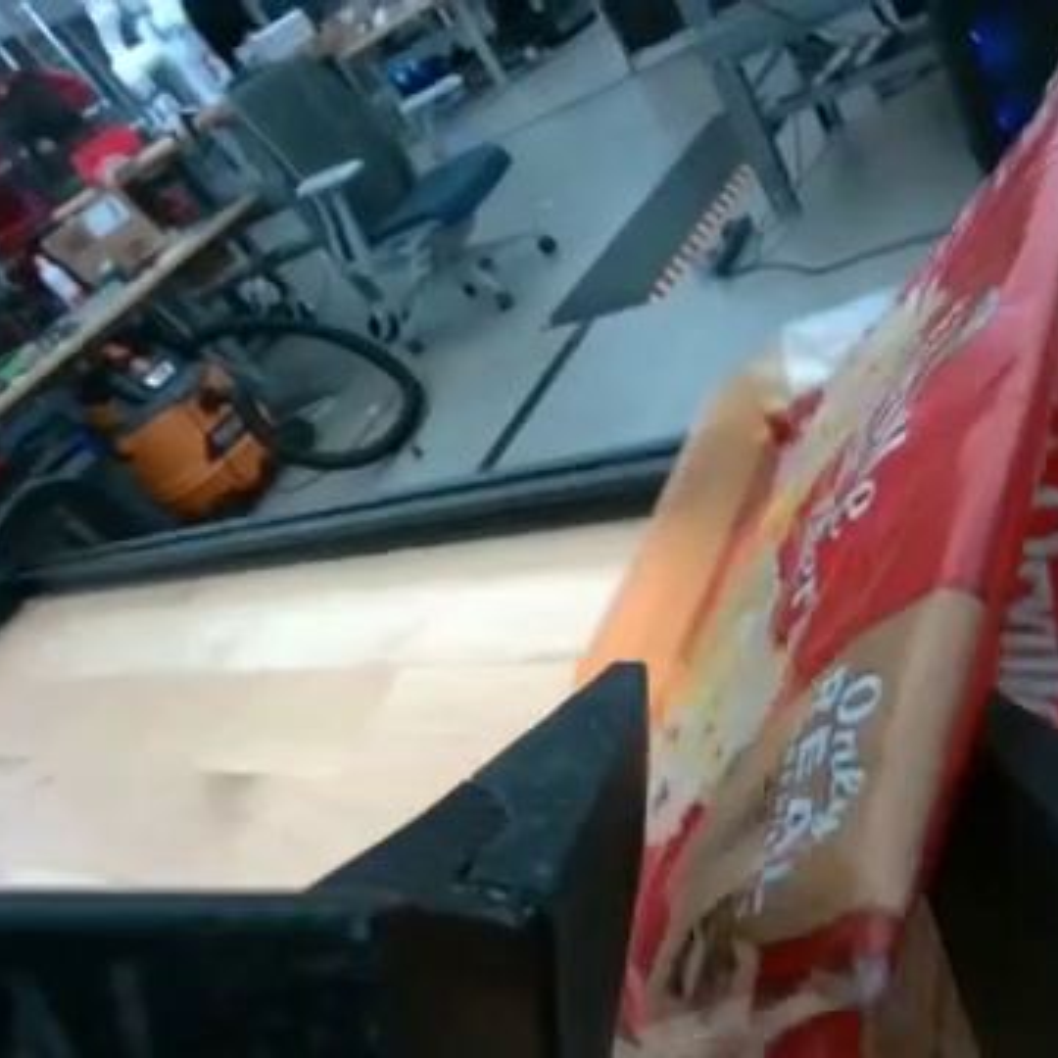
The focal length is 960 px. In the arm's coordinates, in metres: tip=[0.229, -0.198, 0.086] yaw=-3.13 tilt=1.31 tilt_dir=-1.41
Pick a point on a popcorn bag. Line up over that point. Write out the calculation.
Popcorn bag: pixel (874, 662)
Spot straight below the gripper: (1015, 1047)
Gap right in the picture ≈ 0.016 m (as if seen from straight overhead; perspective puts the point's pixel left of the landing spot)
Gap up in the picture ≈ -0.014 m (as if seen from straight overhead; perspective puts the point's pixel above the landing spot)
Picture right, in the arm's axes = (cos(yaw), sin(yaw)) = (cos(-3.13), sin(-3.13)) = (-1.000, -0.012)
Picture up, in the arm's axes = (-sin(yaw), cos(yaw)) = (0.012, -1.000)
Move = gap right × picture right + gap up × picture up = 0.016 × (-1.000, -0.012) + (-0.014) × (0.012, -1.000) = (-0.016, 0.014) m
Target = tip + move = (0.229, -0.198) + (-0.016, 0.014) = (0.213, -0.184) m
Distance to move = √((-0.016)² + 0.014²) = 0.021 m
Lined up before moving (within 0.02 m)? 0.021 ≥ 0.02, so no
